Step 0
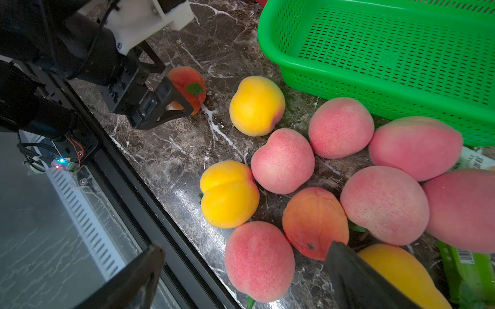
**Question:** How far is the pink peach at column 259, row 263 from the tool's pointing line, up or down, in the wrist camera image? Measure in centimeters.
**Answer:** To line the gripper up with the pink peach at column 259, row 263 in its own frame, it must move 8.7 centimeters down.

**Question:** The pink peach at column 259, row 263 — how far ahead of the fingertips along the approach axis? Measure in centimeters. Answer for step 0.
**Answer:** Ignoring sideways offset, the pink peach at column 259, row 263 is ahead of the fingertips along the gripper's axis by 5.0 centimeters.

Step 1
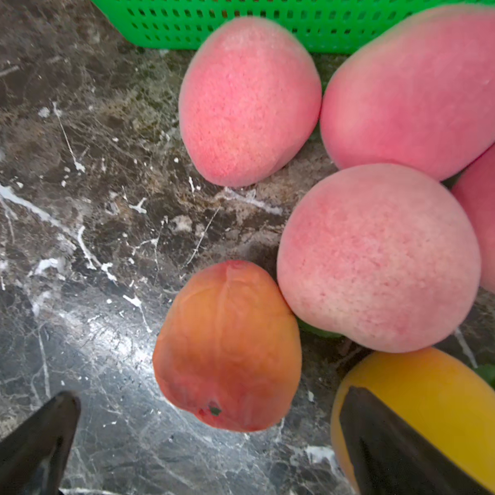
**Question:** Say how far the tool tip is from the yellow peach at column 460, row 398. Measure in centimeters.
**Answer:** The gap between the jaw tips and the yellow peach at column 460, row 398 is about 9.3 centimeters.

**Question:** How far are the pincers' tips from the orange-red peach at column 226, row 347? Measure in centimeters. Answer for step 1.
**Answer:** The distance from the fingertips to the orange-red peach at column 226, row 347 is 2.2 centimeters.

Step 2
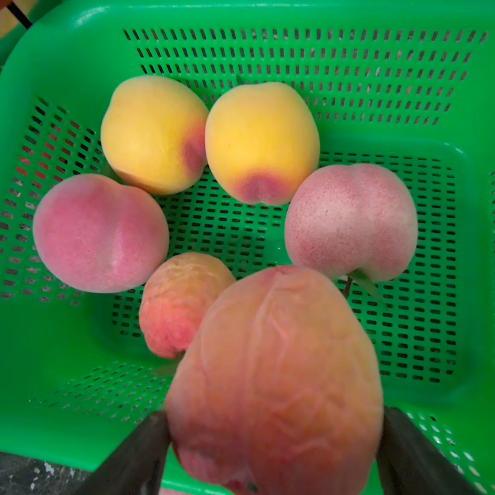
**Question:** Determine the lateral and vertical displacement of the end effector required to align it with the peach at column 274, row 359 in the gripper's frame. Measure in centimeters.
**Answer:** Lining the jaws up with the peach at column 274, row 359 requires a translation of 0.1 centimeters to the left and 3.1 centimeters up.

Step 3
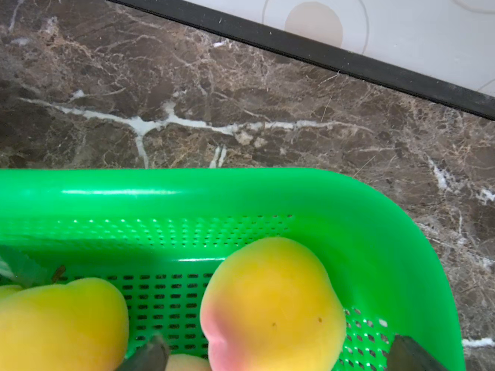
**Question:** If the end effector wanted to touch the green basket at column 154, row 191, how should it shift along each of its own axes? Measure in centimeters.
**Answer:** Seen from the gripper's frame, the fingertips reach the green basket at column 154, row 191 by moving 5.2 centimeters to the left, 4.7 centimeters up and 3.2 centimeters forward.

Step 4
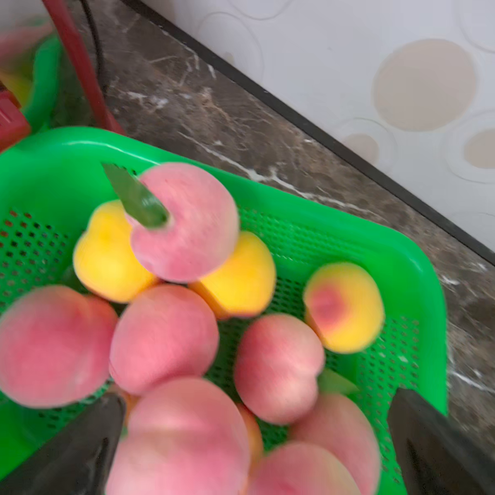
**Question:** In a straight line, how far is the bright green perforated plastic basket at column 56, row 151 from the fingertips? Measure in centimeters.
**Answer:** From the fingertips, the distance to the bright green perforated plastic basket at column 56, row 151 comes to 21.1 centimeters.

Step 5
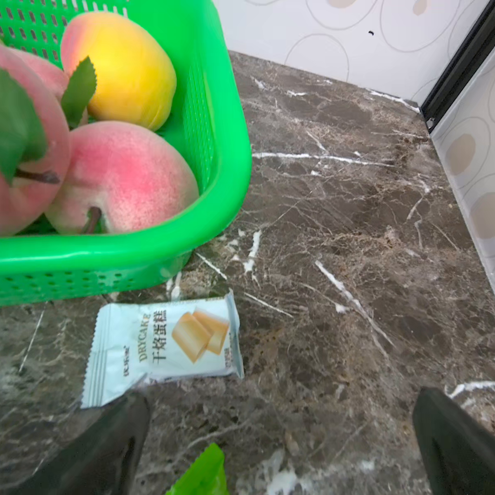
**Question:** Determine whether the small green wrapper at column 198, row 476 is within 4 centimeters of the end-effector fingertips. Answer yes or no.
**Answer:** no

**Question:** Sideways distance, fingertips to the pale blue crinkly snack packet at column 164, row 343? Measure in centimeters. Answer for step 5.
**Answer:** The left-right offset of the pale blue crinkly snack packet at column 164, row 343 with respect to the end effector is 7.2 centimeters to the left.

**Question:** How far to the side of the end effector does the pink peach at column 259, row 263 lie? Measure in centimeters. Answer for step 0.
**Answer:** Taken left-right from the claw, the pink peach at column 259, row 263 is located 1.1 centimeters to the right.

